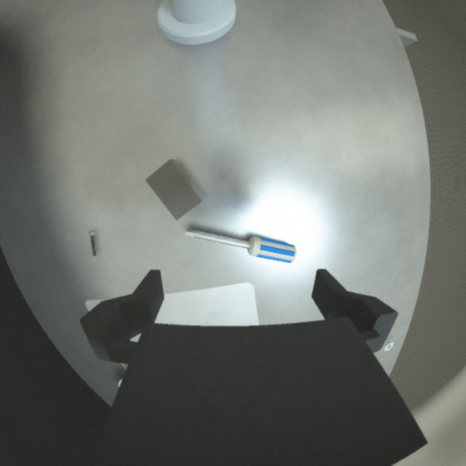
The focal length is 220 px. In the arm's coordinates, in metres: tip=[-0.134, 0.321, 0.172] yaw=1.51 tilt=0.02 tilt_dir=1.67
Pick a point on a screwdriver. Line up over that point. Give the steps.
Screwdriver: pixel (253, 245)
Going straight down, the gripper lands at: (232, 234)
Gap right in the picture ≈ 0.021 m
Gap up in the picture ≈ -0.006 m
Picture right, in the arm's axes = (cos(yaw), sin(yaw)) = (cos(1.51), sin(1.51)) = (0.061, 0.998)
Picture up, in the arm's axes = (-sin(yaw), cos(yaw)) = (-0.998, 0.061)
Move = gap right × picture right + gap up × picture up = 0.021 × (0.061, 0.998) + (-0.006) × (-0.998, 0.061) = (0.007, 0.021) m
Target = tip + move = (-0.134, 0.321) + (0.007, 0.021) = (-0.127, 0.342) m
Length of the move = √(0.007² + 0.021²) = 0.022 m
Lined up to begin with (within 0.02 m)? 0.022 ≥ 0.02, so no
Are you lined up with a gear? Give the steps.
Gear: pixel (388, 344)
Going straight down, the gripper lands at: (232, 234)
Gap right in the picture ≈ 0.320 m
Gap up in the picture ≈ -0.236 m
Picture right, in the arm's axes = (cos(yaw), sin(yaw)) = (cos(1.51), sin(1.51)) = (0.061, 0.998)
Picture up, in the arm's axes = (-sin(yaw), cos(yaw)) = (-0.998, 0.061)
Move = gap right × picture right + gap up × picture up = 0.320 × (0.061, 0.998) + (-0.236) × (-0.998, 0.061) = (0.255, 0.305) m
Target = tip + move = (-0.134, 0.321) + (0.255, 0.305) = (0.121, 0.626) m
Length of the move = √(0.255² + 0.305²) = 0.398 m
Lined up (within 0.02 m)? 0.398 ≥ 0.02, so no
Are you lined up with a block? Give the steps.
Block: pixel (175, 189)
Going straight down, the gripper lands at: (232, 234)
Gap right in the picture ≈ -0.058 m
Gap up in the picture ≈ 0.055 m
Picture right, in the arm's axes = (cos(yaw), sin(yaw)) = (cos(1.51), sin(1.51)) = (0.061, 0.998)
Picture up, in the arm's axes = (-sin(yaw), cos(yaw)) = (-0.998, 0.061)
Move = gap right × picture right + gap up × picture up = -0.058 × (0.061, 0.998) + 0.055 × (-0.998, 0.061) = (-0.058, -0.055) m
Target = tip + move = (-0.134, 0.321) + (-0.058, -0.055) = (-0.192, 0.266) m
Length of the move = √((-0.058)² + (-0.055)²) = 0.080 m
Lined up (within 0.02 m)? 0.080 ≥ 0.02, so no
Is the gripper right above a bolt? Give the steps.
Bolt: pixel (92, 243)
Going straight down, the gripper lands at: (232, 234)
Gap right in the picture ≈ -0.178 m
Gap up in the picture ≈ -0.010 m
Picture right, in the arm's axes = (cos(yaw), sin(yaw)) = (cos(1.51), sin(1.51)) = (0.061, 0.998)
Picture up, in the arm's axes = (-sin(yaw), cos(yaw)) = (-0.998, 0.061)
Move = gap right × picture right + gap up × picture up = -0.178 × (0.061, 0.998) + (-0.010) × (-0.998, 0.061) = (-0.001, -0.178) m
Target = tip + move = (-0.134, 0.321) + (-0.001, -0.178) = (-0.135, 0.143) m
Length of the move = √((-0.001)² + (-0.178)²) = 0.178 m
Lined up (within 0.02 m)? 0.178 ≥ 0.02, so no
